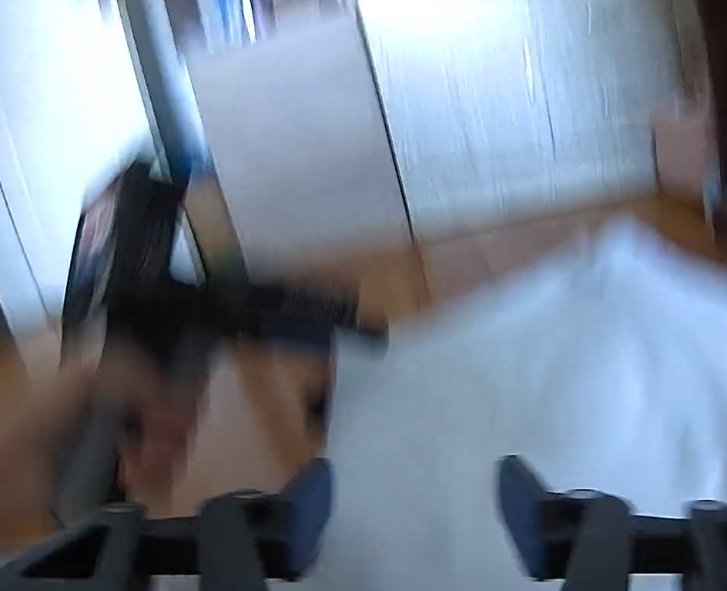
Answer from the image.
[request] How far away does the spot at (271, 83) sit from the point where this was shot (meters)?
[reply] 1.333
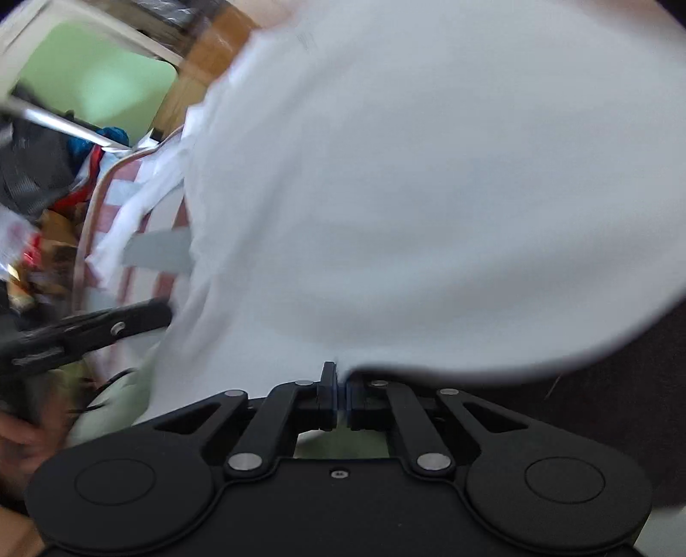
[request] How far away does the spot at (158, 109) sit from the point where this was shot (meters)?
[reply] 0.769
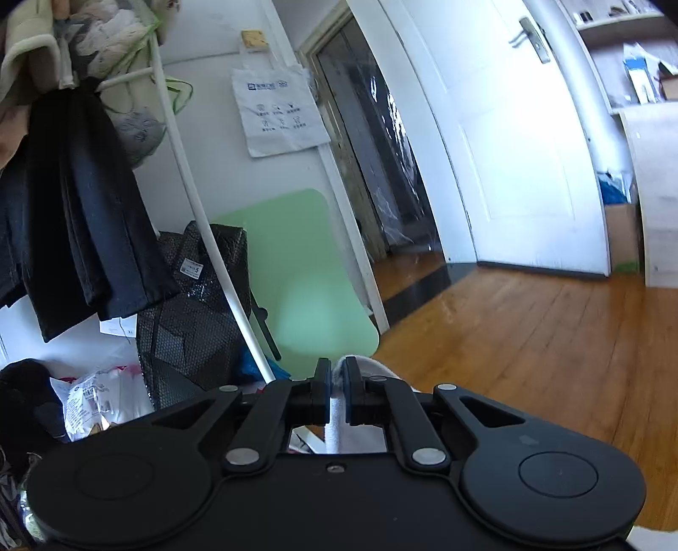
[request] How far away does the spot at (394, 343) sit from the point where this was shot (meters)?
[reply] 1.036
